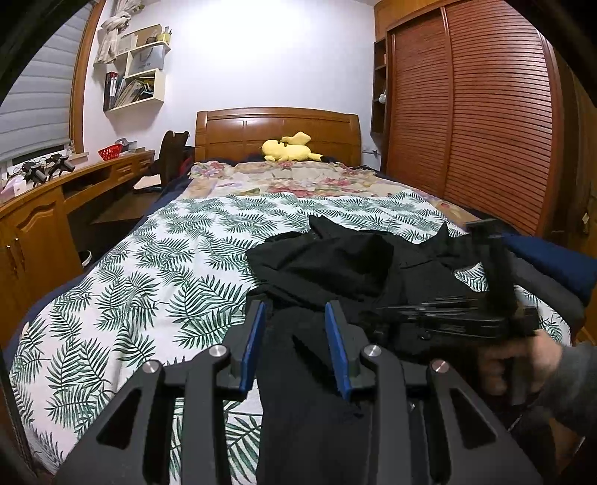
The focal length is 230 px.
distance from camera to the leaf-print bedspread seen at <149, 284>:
38.7 centimeters
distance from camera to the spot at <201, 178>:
132.1 centimeters
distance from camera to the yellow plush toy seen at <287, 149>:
164.7 centimeters
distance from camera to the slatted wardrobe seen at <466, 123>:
82.4 centimeters
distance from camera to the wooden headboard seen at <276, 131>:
172.7 centimeters
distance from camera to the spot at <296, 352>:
26.5 centimeters
